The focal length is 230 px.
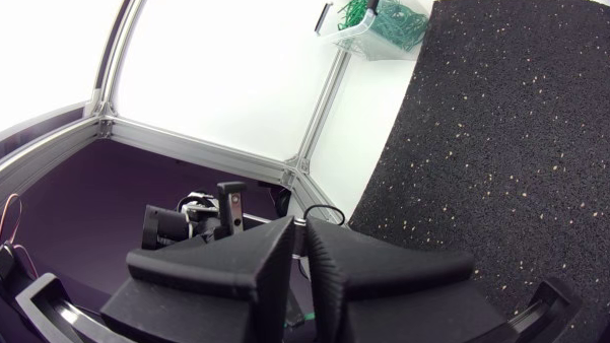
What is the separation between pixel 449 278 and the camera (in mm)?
41

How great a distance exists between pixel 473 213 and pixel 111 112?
0.96 m

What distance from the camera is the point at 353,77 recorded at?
0.68 m

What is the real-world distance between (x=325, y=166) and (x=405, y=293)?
68.0cm

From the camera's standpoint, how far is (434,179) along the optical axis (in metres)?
0.35

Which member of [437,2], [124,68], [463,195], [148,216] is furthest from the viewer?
[124,68]

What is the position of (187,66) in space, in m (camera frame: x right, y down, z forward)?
(-0.377, -0.332, 0.613)

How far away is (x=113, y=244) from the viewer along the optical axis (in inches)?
50.87

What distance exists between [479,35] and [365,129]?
0.37m

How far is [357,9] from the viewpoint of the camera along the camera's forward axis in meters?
0.46

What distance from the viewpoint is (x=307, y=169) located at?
32.12 inches

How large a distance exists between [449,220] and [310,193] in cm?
44.9

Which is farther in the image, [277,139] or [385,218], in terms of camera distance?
[277,139]

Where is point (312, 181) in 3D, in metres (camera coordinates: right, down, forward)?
(0.023, 0.032, 0.756)

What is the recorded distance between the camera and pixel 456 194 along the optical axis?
30.2 centimetres

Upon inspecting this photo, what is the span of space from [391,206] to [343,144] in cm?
27.7

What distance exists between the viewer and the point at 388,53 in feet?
1.55

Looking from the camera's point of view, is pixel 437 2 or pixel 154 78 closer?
pixel 437 2

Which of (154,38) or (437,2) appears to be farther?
(154,38)

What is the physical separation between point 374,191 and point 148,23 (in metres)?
0.83

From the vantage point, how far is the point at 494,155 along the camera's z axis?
0.816ft

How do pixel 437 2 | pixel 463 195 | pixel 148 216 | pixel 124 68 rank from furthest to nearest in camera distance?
pixel 124 68 → pixel 437 2 → pixel 463 195 → pixel 148 216

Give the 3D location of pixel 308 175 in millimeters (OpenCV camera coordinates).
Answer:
(10, 12, 795)
